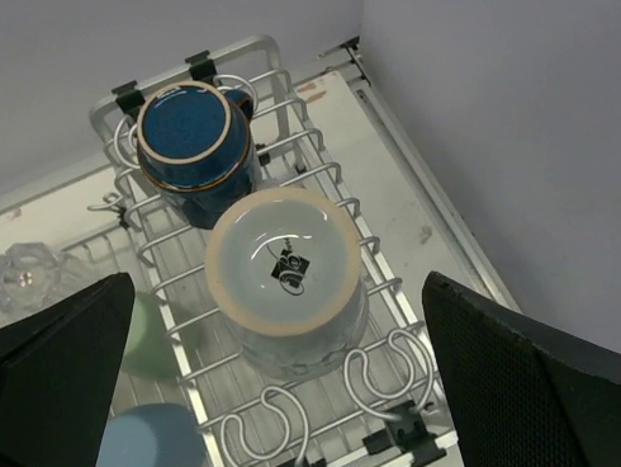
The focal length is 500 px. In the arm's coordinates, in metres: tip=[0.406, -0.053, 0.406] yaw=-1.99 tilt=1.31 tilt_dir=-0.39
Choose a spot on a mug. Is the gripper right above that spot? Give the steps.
Mug: pixel (284, 254)
Going straight down, the gripper lands at: (291, 318)
Error right in the image ~ -0.003 m
Error up in the image ~ 0.029 m
Image right, in the arm's axes = (cos(yaw), sin(yaw)) = (cos(-1.99), sin(-1.99)) = (-0.407, -0.913)
Image up, in the arm's axes = (-sin(yaw), cos(yaw)) = (0.913, -0.407)
Move = error right * image right + error up * image up = -0.003 * (-0.407, -0.913) + 0.029 * (0.913, -0.407) = (0.028, -0.009) m
Target = tip + move = (0.406, -0.053) + (0.028, -0.009) = (0.434, -0.062) m
Length of the move = sqrt(0.028**2 + (-0.009)**2) = 0.029 m
Lined up (within 0.02 m)? 0.029 >= 0.02, so no
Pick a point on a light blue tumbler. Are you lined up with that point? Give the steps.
Light blue tumbler: pixel (151, 448)
Going straight down, the gripper lands at: (291, 318)
Error right in the image ~ -0.119 m
Error up in the image ~ -0.051 m
Image right, in the arm's axes = (cos(yaw), sin(yaw)) = (cos(-1.99), sin(-1.99)) = (-0.407, -0.913)
Image up, in the arm's axes = (-sin(yaw), cos(yaw)) = (0.913, -0.407)
Move = error right * image right + error up * image up = -0.119 * (-0.407, -0.913) + (-0.051) * (0.913, -0.407) = (0.002, 0.129) m
Target = tip + move = (0.406, -0.053) + (0.002, 0.129) = (0.408, 0.076) m
Length of the move = sqrt(0.002**2 + 0.129**2) = 0.129 m
Lined up (within 0.02 m)? 0.129 >= 0.02, so no
